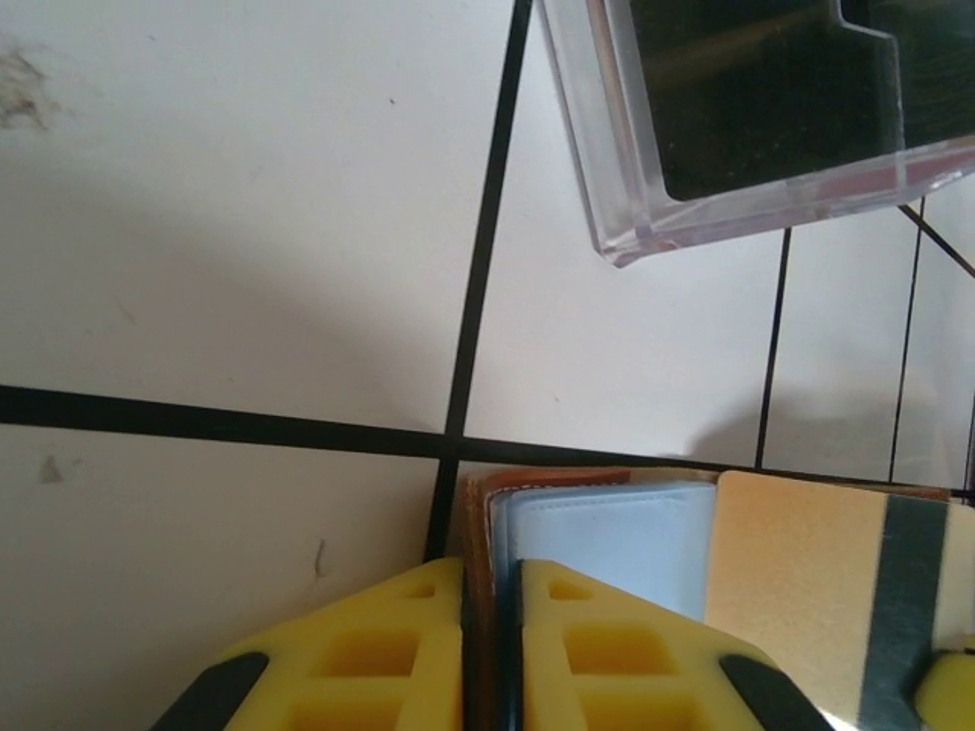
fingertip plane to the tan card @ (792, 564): 2.9 cm
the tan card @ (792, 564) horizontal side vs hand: Right
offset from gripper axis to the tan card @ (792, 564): Right 6.5 cm; down 2.3 cm
